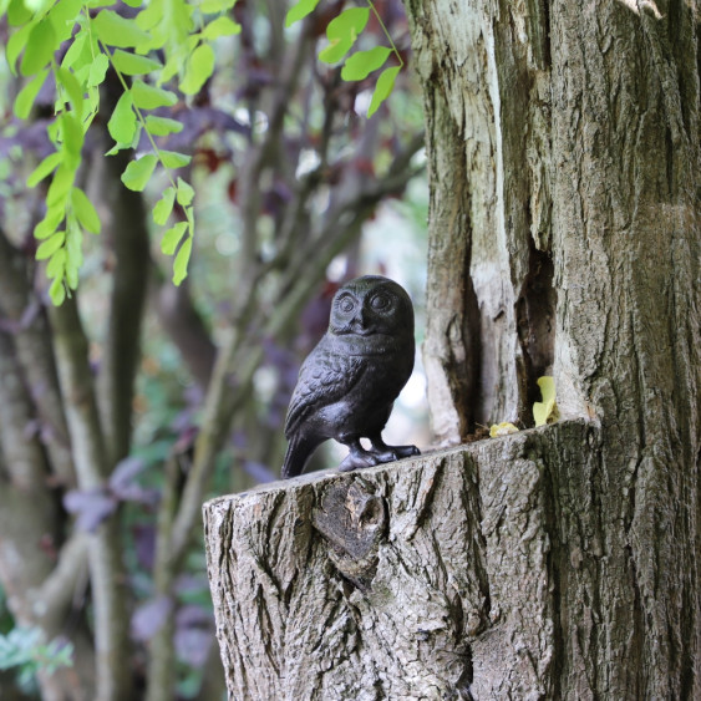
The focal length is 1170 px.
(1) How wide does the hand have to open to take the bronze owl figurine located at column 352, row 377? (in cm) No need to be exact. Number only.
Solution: 7
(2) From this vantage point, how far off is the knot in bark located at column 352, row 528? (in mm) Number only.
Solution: 747
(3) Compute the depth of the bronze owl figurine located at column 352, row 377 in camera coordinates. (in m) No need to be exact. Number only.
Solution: 0.78
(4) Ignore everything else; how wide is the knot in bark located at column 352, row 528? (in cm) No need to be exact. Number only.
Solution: 4
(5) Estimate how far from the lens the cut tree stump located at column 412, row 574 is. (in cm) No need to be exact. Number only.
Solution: 73
